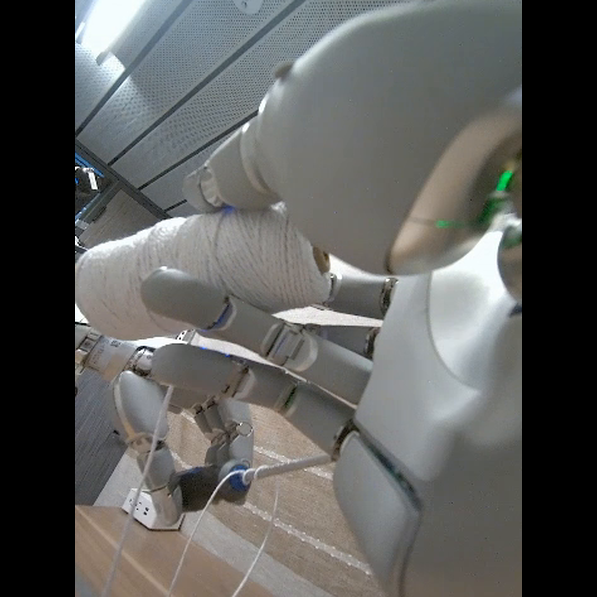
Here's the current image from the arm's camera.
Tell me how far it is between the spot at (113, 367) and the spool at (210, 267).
21.1 cm.
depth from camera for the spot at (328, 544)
43.7 cm.
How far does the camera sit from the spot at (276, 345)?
9.8 cm.
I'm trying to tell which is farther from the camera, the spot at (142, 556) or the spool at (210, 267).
The spot at (142, 556).
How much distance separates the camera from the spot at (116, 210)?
187.7 cm.
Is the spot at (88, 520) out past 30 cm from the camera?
Yes.
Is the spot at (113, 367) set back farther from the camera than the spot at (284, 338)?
Yes.
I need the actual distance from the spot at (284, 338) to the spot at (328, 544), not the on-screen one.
53.1 cm.
